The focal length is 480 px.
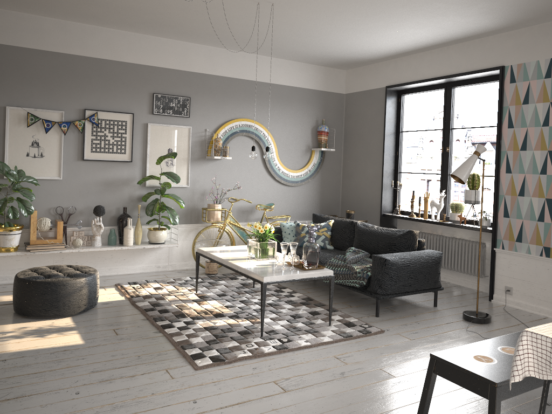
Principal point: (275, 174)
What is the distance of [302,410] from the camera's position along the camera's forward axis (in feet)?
9.06

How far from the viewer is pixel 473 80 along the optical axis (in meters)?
5.87

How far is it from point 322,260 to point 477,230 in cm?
185

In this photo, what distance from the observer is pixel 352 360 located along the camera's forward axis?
351 centimetres

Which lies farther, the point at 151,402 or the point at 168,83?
the point at 168,83

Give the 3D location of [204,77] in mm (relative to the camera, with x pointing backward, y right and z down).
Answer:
(-6415, -961, -1305)

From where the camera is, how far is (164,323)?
13.4ft

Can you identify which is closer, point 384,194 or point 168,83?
point 168,83

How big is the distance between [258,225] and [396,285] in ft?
4.81

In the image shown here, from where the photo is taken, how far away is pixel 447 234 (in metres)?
6.24

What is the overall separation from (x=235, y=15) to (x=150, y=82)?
1.59 meters

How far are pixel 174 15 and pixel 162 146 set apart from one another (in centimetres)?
170

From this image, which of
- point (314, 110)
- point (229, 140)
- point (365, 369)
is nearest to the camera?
point (365, 369)

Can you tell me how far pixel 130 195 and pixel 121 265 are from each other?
87 cm

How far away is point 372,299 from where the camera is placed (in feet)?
17.0

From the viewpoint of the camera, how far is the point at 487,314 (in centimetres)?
464

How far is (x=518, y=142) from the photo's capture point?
5.14 metres

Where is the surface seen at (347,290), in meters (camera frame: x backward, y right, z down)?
(-5.57, 0.84, 1.35)

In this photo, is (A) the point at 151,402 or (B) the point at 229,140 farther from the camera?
(B) the point at 229,140

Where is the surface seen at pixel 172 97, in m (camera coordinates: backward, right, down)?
(-6.18, -1.34, -1.00)

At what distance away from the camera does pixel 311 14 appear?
4955 mm

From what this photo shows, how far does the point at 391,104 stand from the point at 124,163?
3.77 meters

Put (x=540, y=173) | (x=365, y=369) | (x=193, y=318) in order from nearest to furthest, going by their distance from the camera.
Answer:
(x=365, y=369)
(x=193, y=318)
(x=540, y=173)
